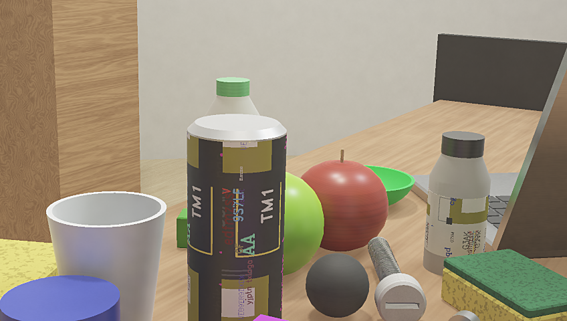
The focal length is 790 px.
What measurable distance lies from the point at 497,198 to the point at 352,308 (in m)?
0.289

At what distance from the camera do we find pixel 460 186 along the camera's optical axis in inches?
21.77

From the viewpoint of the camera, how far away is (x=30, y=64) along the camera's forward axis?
2124mm

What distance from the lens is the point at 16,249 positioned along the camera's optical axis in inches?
20.29

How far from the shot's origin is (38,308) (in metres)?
0.388

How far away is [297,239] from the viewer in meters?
0.529

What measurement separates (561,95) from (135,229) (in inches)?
11.12

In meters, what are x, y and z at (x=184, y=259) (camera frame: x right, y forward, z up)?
(-0.074, 0.591, -0.074)

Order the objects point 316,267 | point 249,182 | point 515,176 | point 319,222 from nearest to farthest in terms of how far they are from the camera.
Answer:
point 249,182 → point 316,267 → point 319,222 → point 515,176

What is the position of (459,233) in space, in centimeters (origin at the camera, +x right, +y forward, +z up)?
(12.5, 56.1, -5.2)

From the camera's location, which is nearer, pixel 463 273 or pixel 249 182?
pixel 249 182

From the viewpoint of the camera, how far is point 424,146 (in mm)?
977

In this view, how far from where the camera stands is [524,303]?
0.458m

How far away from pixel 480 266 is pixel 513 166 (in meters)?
0.403

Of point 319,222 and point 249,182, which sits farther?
point 319,222

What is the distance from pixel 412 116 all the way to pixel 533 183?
24.15 inches

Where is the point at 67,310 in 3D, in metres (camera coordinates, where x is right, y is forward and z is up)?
(-0.105, 0.387, -0.073)

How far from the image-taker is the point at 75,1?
211.0 cm

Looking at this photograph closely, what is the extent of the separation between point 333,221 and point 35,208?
1.805 metres

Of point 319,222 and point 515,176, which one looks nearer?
point 319,222

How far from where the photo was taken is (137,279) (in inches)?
17.49

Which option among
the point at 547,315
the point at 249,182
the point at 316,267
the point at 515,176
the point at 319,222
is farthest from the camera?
the point at 515,176

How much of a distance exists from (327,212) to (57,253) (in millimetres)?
211
